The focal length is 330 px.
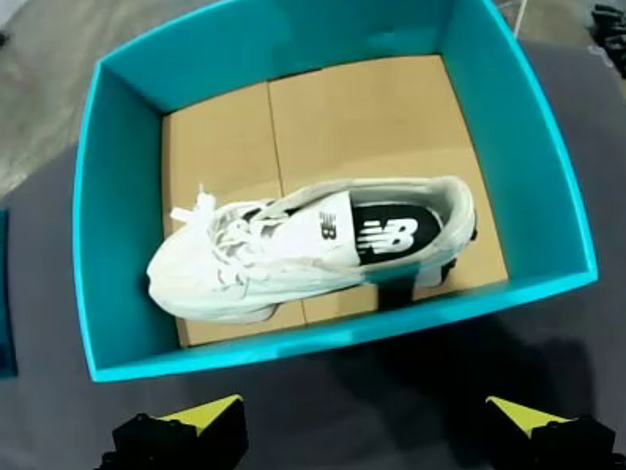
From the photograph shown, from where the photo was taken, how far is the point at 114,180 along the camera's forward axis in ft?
0.908

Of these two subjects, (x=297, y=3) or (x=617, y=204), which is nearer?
(x=297, y=3)

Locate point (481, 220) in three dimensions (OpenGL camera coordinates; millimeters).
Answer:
(170, 19, -307)

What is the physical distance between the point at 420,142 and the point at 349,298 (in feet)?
0.589

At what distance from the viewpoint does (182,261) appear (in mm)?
267

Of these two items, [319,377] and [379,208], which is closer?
[379,208]

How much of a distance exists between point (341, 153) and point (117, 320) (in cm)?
26.7

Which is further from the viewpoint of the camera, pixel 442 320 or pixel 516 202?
pixel 516 202

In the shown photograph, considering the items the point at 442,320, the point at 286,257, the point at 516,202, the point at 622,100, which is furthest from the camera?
the point at 622,100

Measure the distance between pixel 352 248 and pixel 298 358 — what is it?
0.517 feet

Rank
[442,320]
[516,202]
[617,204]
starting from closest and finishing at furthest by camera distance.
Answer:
[442,320] < [516,202] < [617,204]

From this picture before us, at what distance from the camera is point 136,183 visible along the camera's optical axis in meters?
0.316

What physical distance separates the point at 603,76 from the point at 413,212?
429 millimetres

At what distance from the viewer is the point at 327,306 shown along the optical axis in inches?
12.38

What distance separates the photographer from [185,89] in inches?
13.59

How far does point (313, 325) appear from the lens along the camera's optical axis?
11.40 inches

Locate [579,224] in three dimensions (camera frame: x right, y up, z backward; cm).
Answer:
(17.4, 1.4, -16.8)

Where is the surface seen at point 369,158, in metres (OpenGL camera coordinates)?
(0.057, 0.080, -0.335)

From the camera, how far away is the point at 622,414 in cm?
23.5

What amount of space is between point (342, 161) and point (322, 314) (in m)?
0.156

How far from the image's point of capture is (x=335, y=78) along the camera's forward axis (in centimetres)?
35.9

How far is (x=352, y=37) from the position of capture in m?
0.315

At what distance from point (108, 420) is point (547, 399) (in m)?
0.549
